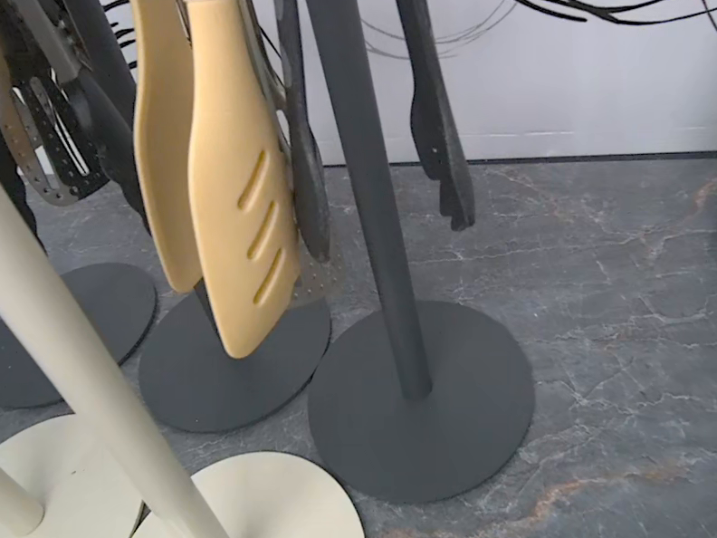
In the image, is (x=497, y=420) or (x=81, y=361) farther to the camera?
(x=497, y=420)

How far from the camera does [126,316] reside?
1.587 ft

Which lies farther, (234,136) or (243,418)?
(243,418)

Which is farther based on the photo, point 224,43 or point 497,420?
point 497,420

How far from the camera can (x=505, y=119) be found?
547 millimetres

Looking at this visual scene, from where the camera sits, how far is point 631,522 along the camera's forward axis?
303 millimetres

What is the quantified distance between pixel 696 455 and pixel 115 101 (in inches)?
12.88

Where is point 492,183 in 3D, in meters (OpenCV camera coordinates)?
(0.116, -0.068, 0.516)

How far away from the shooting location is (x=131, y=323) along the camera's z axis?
18.72 inches

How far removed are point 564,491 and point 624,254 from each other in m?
0.18

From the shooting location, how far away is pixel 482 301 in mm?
424

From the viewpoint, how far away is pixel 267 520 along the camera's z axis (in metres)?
0.34

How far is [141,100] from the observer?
7.49 inches

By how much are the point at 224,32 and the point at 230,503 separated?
0.27 meters

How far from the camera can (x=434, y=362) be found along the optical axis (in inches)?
15.41

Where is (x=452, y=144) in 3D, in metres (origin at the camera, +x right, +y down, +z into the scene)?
(0.028, -0.035, 0.180)

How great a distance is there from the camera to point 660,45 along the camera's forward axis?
478 millimetres

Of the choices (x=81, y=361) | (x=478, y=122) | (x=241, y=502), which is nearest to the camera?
(x=81, y=361)

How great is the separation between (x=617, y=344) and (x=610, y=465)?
81 mm

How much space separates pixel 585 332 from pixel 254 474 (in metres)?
0.22

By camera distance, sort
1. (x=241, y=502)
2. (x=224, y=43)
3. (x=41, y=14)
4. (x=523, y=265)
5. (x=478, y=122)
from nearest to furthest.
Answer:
(x=224, y=43) < (x=41, y=14) < (x=241, y=502) < (x=523, y=265) < (x=478, y=122)

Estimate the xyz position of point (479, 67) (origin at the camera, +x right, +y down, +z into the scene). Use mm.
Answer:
(106, -164, 526)

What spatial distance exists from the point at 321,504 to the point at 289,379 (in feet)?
0.29
